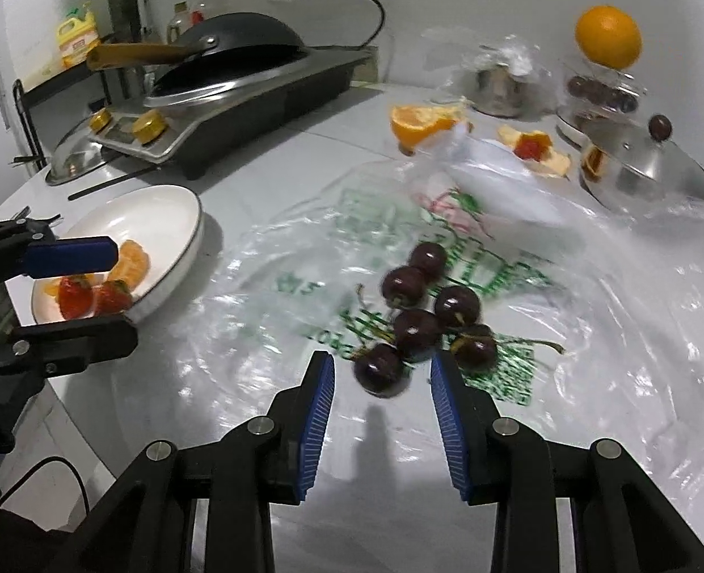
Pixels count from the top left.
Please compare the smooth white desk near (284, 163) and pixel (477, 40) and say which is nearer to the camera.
the smooth white desk near (284, 163)
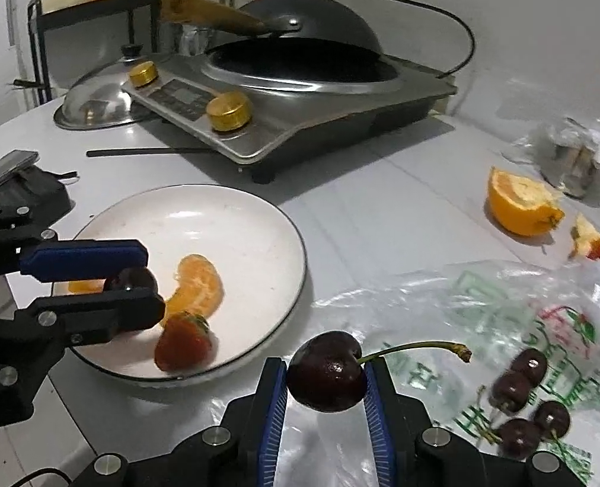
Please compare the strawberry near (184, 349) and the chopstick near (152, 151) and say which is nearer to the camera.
the strawberry
